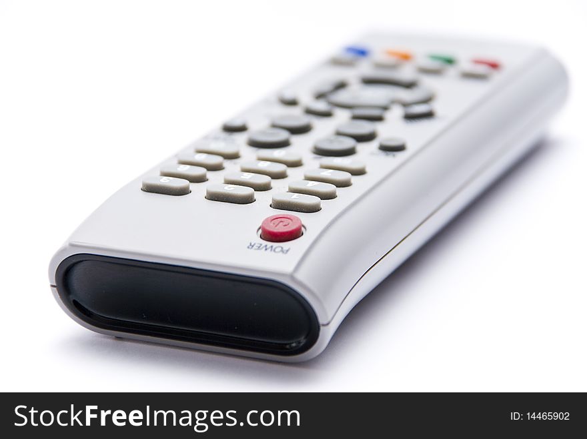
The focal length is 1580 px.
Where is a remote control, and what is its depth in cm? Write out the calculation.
Location: (305, 198)
Opposite edges: (81, 322), (557, 62)
Apparent size = √((557 − 81)² + (322 − 62)²) = 542 px
True size ≈ 10.6 cm
Depth = focal length × true size ÷ apparent size = 1580 × 10.6 ÷ 542 = 30.9 cm
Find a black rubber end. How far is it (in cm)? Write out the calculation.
Location: (186, 304)
Opposite edges: (56, 282), (318, 328)
Apparent size = √((318 − 56)² + (328 − 282)²) = 266 px
True size ≈ 4.8 cm
Depth = focal length × true size ÷ apparent size = 1580 × 4.8 ÷ 266 = 28.5 cm
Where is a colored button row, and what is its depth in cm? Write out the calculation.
Location: (405, 55)
Opposite edges: (333, 56), (500, 64)
Apparent size = √((500 − 333)² + (64 − 56)²) = 167 px
True size ≈ 4.3 cm
Depth = focal length × true size ÷ apparent size = 1580 × 4.3 ÷ 167 = 40.7 cm
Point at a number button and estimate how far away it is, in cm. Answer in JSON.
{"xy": [295, 202], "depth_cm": 29.8}
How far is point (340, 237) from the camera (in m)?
0.29
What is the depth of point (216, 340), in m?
0.29
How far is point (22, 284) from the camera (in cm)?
32.0
